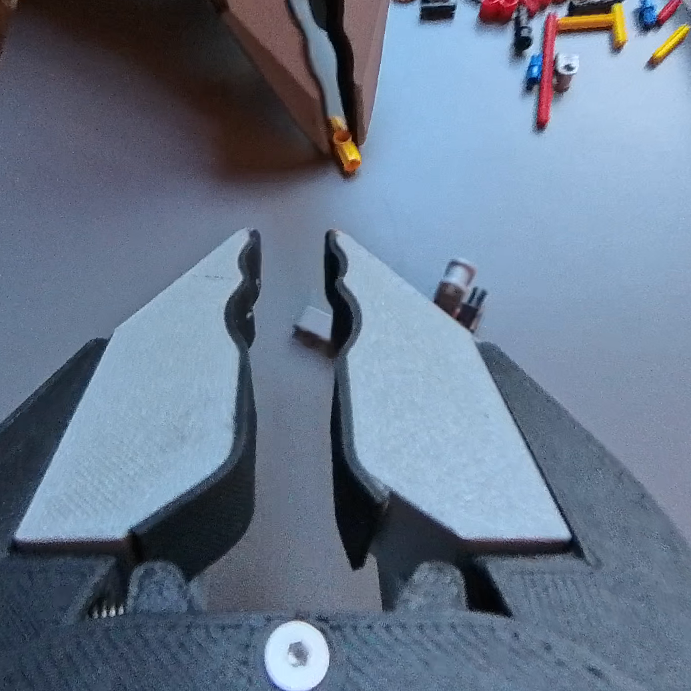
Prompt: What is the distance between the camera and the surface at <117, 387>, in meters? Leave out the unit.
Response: 0.083

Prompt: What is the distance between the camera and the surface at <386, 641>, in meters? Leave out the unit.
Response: 0.055

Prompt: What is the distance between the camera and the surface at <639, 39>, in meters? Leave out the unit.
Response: 0.232

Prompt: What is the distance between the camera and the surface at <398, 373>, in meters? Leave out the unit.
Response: 0.091

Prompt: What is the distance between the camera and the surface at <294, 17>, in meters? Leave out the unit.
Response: 0.175

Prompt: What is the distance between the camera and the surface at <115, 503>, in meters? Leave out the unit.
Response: 0.068

